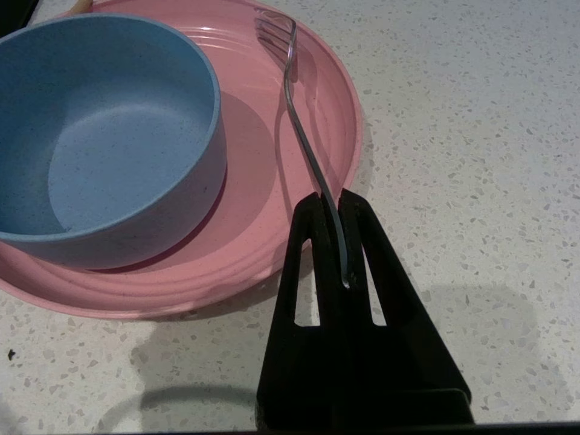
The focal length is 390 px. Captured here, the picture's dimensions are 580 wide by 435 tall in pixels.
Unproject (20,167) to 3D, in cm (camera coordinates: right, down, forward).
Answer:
(-13.5, -2.5, 20.1)

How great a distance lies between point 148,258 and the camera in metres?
0.20

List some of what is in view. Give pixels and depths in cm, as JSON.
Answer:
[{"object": "pink plate", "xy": [257, 241], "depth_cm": 20.0}]

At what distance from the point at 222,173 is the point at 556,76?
243mm

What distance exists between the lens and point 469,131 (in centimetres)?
24.3

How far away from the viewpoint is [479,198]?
0.22 m

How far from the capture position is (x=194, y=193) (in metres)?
0.17

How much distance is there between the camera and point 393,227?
0.21 metres

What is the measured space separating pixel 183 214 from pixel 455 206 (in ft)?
0.49

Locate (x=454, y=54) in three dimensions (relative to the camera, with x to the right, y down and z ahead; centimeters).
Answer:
(11.7, -11.6, 27.4)

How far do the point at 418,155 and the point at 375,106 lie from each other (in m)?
0.04

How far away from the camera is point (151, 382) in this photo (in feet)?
0.59

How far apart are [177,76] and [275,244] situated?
10.2cm

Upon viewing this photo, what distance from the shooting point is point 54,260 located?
0.17 meters

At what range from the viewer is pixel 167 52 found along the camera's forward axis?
0.20 m
